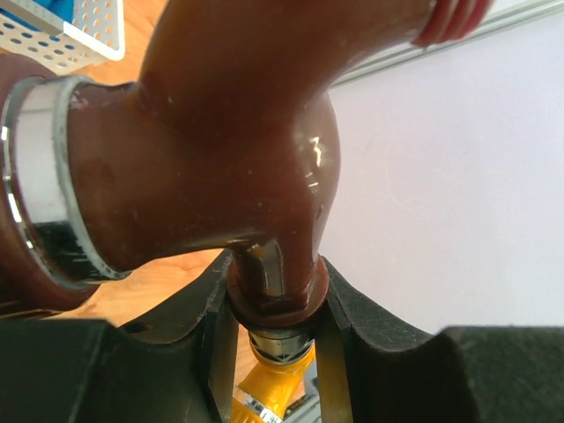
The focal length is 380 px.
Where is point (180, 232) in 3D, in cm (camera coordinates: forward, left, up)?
(7.3, 1.9, -0.4)

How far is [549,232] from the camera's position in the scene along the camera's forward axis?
0.70 meters

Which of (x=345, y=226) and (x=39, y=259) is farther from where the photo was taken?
(x=345, y=226)

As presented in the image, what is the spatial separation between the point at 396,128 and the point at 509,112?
0.23 meters

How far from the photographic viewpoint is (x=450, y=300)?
756 mm

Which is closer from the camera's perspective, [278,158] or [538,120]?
[278,158]

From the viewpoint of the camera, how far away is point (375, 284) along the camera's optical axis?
82.5 centimetres

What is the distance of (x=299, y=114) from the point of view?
0.06m

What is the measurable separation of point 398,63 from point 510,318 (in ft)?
1.96

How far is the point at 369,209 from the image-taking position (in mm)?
859

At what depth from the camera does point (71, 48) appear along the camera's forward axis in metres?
0.35

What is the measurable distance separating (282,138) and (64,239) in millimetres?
42

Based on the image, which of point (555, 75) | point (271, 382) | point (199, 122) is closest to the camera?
point (199, 122)

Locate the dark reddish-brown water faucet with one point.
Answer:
[234,132]

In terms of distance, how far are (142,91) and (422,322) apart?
81.2cm

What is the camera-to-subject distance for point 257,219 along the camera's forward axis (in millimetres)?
74

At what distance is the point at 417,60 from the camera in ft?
2.86

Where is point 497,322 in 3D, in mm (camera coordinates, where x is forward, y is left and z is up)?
(715, -408, -210)
